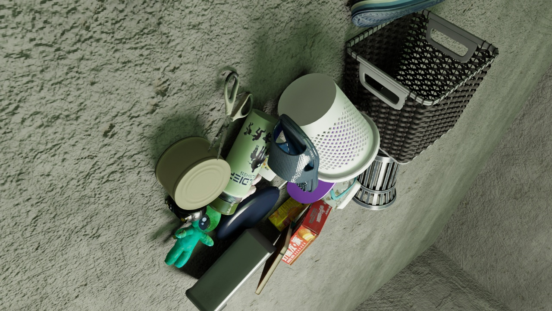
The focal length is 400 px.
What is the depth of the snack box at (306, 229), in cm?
119.5
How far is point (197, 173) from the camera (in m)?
0.739
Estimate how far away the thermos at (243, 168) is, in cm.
84.2
